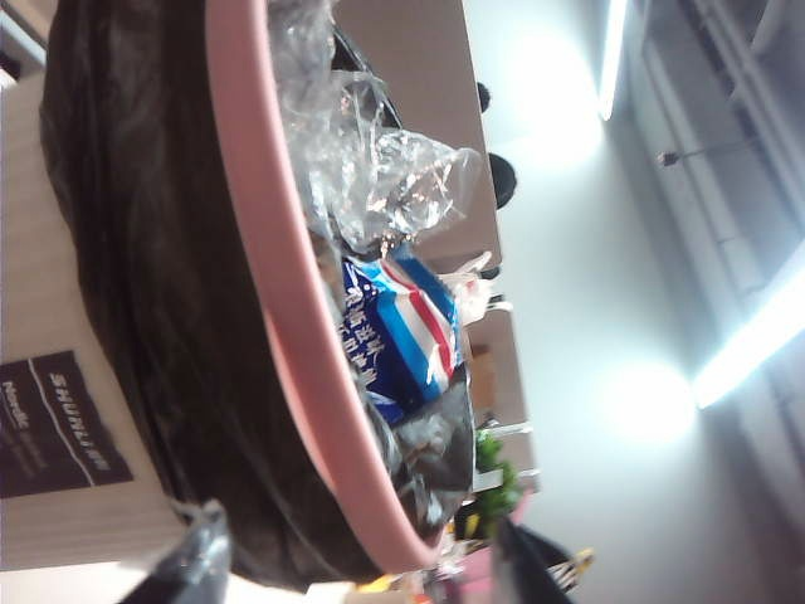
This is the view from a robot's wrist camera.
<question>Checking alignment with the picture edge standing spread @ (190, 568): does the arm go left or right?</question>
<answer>Left, I think.</answer>
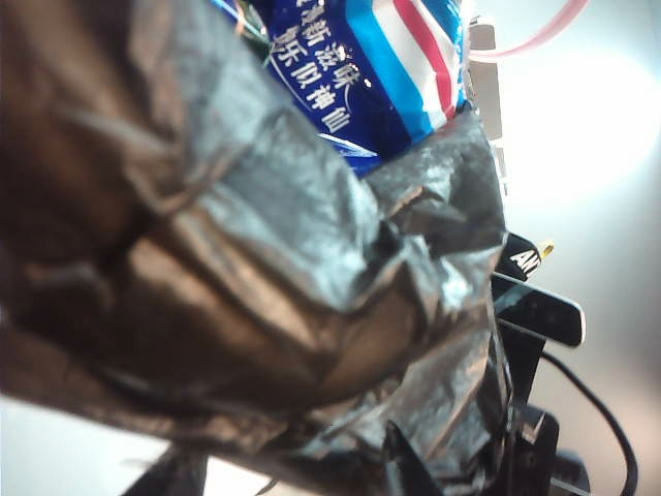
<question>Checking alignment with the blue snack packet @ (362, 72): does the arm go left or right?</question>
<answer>Right, I think.</answer>
